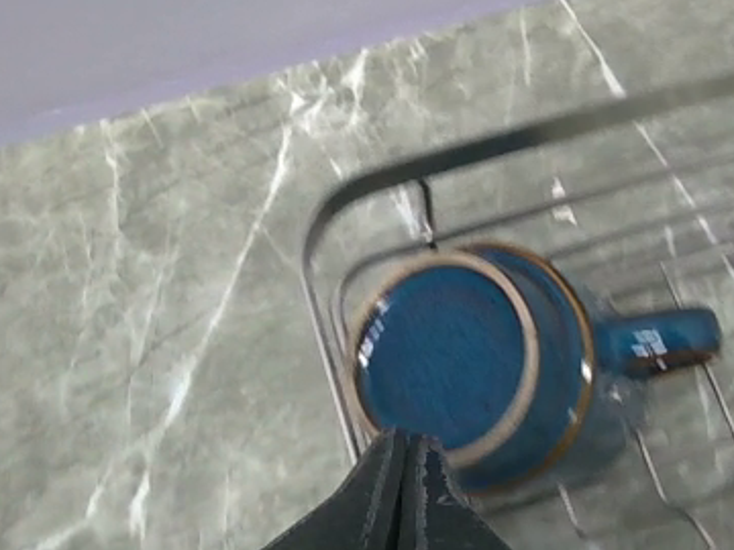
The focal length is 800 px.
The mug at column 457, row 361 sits 18.0 cm from the camera.
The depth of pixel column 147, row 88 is 33.4 cm.
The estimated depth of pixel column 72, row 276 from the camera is 31.1 cm.
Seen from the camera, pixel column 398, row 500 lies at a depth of 10.5 cm.
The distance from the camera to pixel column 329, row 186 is 31.6 cm.
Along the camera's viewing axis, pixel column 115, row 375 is 29.6 cm out.
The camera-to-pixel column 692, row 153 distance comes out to 31.0 cm.
